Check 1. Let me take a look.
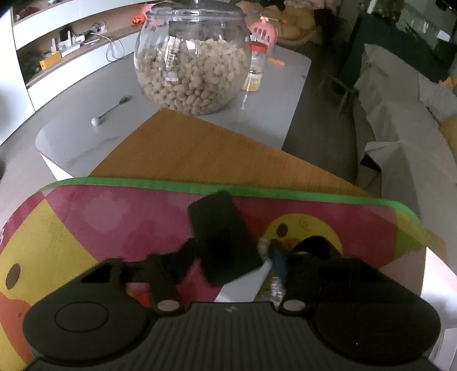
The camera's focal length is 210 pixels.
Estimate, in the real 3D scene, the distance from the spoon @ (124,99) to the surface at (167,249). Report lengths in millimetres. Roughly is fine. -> 484mm
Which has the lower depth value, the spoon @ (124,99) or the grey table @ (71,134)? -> the grey table
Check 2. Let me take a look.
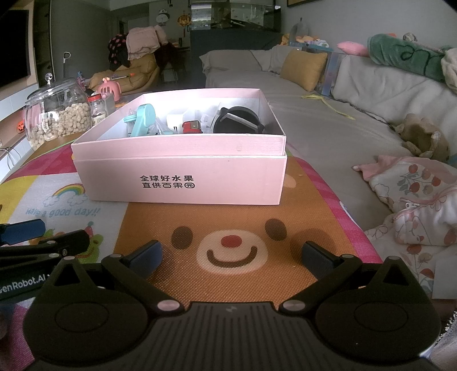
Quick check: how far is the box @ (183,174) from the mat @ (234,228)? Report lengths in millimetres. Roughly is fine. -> 61mm
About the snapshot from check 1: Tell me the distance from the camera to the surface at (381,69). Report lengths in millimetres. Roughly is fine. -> 1133mm
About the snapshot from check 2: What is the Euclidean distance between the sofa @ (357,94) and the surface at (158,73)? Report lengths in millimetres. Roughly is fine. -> 1812mm
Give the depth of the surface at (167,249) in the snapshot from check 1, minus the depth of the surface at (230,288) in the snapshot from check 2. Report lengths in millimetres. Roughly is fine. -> 32mm
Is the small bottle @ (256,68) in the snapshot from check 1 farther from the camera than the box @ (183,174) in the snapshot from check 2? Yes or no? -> yes
